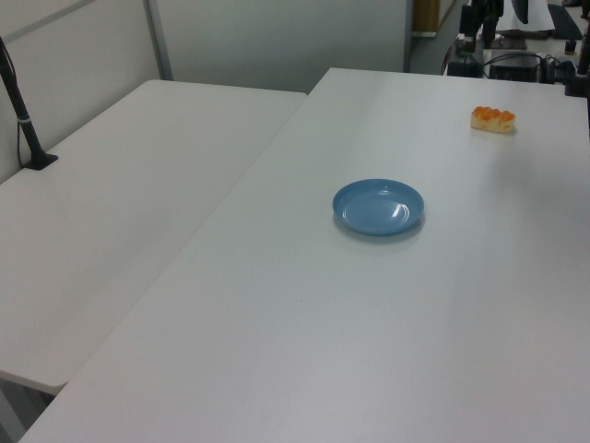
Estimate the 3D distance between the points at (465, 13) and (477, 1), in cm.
3.6
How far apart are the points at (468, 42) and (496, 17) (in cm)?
10.3
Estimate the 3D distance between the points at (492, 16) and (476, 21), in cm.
7.1
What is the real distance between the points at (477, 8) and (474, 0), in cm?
1.9
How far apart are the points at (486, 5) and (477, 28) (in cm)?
4.9
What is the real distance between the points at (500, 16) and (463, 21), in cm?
13.7
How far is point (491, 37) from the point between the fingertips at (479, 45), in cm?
4.4
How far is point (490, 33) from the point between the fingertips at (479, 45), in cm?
4.5
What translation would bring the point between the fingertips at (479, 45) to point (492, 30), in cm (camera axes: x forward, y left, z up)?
0.8, -3.2, 3.6
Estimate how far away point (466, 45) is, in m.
1.211
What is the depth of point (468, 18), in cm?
116.2
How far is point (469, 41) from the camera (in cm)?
120.1
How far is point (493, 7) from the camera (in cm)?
119.9
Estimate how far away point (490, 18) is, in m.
1.250
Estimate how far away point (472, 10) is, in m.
1.150
